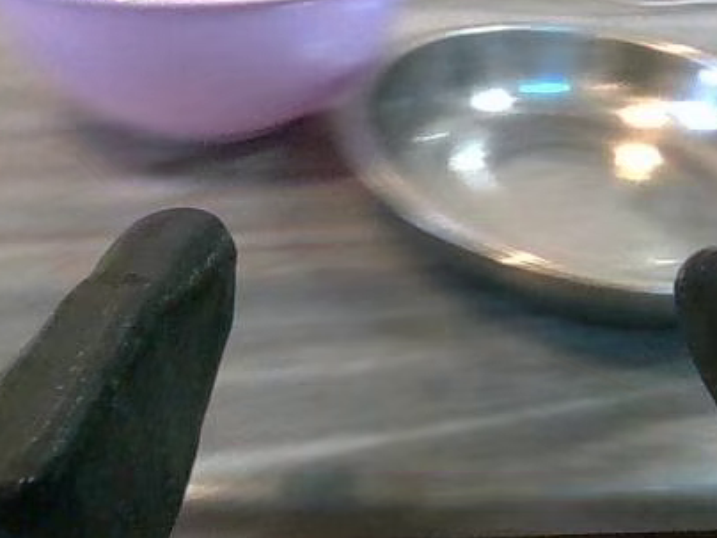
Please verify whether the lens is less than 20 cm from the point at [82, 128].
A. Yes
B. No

B

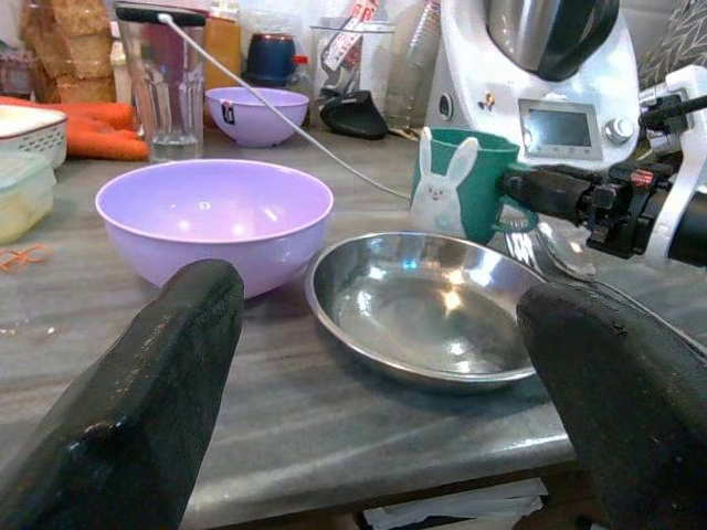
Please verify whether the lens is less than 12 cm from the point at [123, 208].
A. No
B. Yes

A

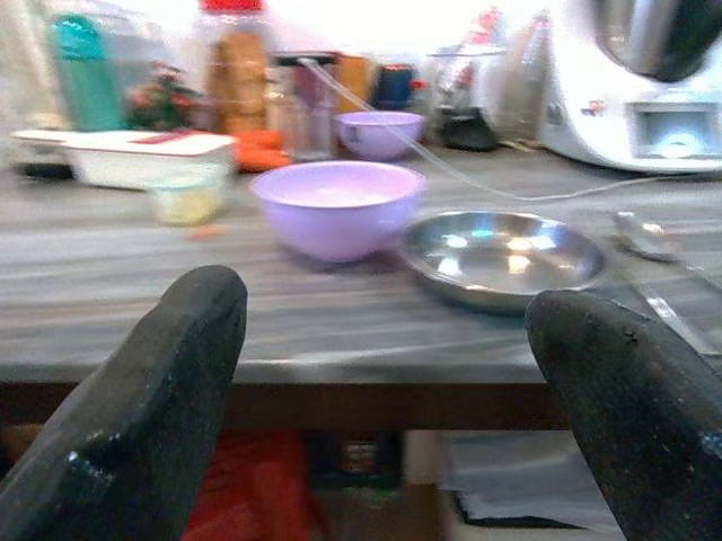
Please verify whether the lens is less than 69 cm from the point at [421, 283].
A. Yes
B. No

A

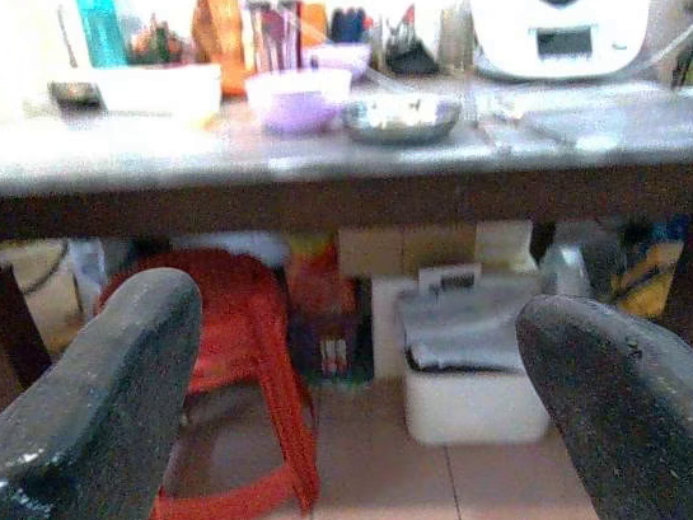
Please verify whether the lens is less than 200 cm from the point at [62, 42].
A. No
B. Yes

B

